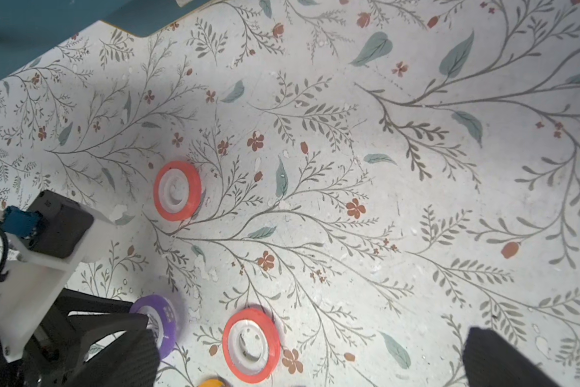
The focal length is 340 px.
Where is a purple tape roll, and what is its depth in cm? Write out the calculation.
Position in the image: (151, 306)
Endpoints: (143, 297), (175, 345)
Apparent size = √((175 - 143)² + (345 - 297)²) = 58 px
Real size ≈ 5.1 cm
Distance = focal length × real size / apparent size = 340 × 5.1 / 58 = 29.9 cm
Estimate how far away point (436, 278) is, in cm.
22.9
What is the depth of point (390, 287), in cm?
24.1
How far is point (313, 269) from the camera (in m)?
0.27
